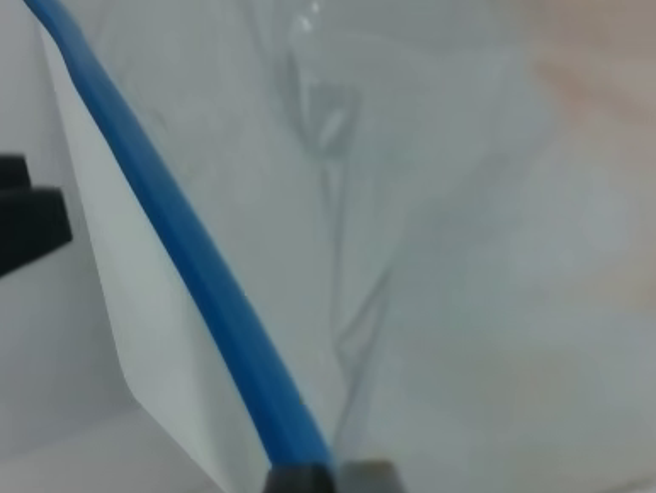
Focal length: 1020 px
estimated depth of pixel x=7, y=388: 810 mm.
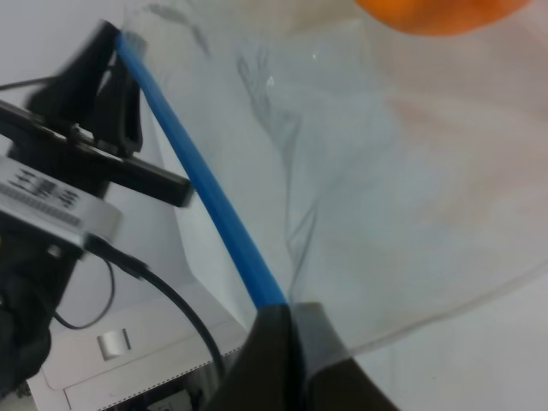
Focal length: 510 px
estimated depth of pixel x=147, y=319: 1265 mm.
